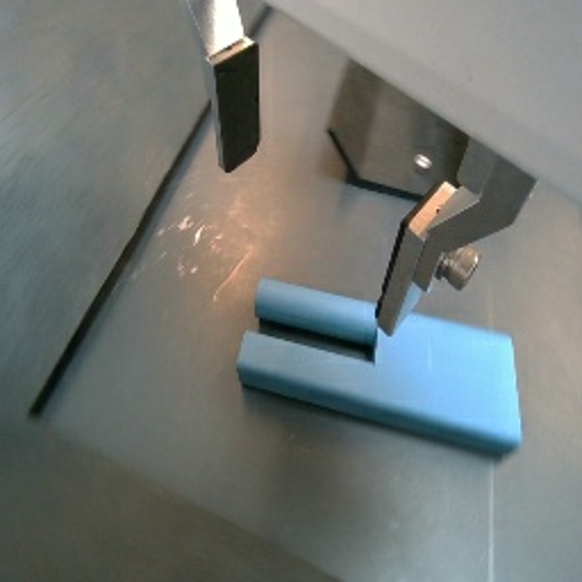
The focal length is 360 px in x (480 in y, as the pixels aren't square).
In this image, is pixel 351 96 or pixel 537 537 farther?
pixel 351 96

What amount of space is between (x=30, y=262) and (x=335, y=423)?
19.6 centimetres

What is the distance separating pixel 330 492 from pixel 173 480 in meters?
0.084

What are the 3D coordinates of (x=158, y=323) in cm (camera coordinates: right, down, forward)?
(-8.4, 1.5, 23.6)

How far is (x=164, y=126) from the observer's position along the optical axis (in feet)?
0.958

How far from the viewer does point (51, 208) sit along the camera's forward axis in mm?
226

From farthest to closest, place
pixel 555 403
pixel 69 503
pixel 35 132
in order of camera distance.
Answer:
pixel 35 132, pixel 555 403, pixel 69 503

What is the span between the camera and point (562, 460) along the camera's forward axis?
19.0 centimetres

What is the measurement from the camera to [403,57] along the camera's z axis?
0.215 ft

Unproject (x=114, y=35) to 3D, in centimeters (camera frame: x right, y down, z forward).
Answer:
(-13.4, -15.3, 27.8)

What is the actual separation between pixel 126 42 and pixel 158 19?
41 millimetres

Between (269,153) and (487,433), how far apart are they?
226 millimetres

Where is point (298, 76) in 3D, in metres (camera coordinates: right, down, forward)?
(0.015, -0.166, 0.361)

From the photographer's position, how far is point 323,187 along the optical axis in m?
0.288

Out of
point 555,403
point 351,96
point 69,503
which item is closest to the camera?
point 69,503

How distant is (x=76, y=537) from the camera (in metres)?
0.143

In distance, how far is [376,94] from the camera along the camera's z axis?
0.327 meters

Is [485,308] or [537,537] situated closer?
[537,537]

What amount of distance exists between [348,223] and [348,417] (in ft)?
0.374

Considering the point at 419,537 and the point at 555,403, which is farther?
the point at 555,403

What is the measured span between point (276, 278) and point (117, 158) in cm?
13.6

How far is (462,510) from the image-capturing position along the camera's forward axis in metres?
0.181

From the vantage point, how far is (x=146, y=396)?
21.3cm
